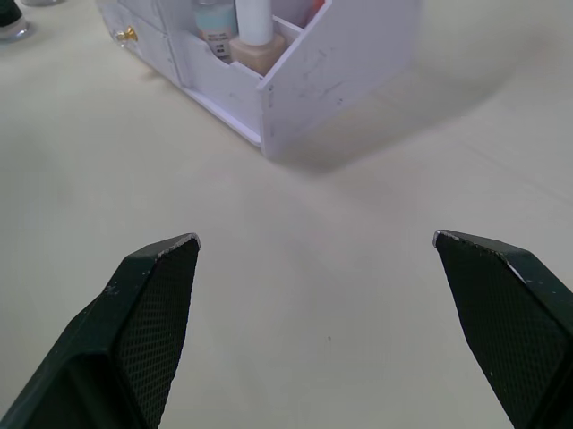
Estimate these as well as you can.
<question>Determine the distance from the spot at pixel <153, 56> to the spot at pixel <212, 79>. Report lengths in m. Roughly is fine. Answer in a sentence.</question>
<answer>The spot at pixel <212, 79> lies at a distance from the spot at pixel <153, 56> of about 0.09 metres.</answer>
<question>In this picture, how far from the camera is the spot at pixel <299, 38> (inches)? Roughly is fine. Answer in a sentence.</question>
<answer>Seen from the camera, the spot at pixel <299, 38> lies at a depth of 9 inches.</answer>
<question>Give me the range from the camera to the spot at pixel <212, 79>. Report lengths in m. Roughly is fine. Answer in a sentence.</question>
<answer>The spot at pixel <212, 79> is at a depth of 0.29 metres.</answer>
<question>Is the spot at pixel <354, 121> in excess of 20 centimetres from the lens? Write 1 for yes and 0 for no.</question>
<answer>1</answer>
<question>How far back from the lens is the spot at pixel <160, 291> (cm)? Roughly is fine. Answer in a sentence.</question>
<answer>Looking through the camera, the spot at pixel <160, 291> is about 7 centimetres away.</answer>
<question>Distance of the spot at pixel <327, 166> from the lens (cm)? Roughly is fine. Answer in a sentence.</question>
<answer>The camera is separated from the spot at pixel <327, 166> by 28 centimetres.</answer>
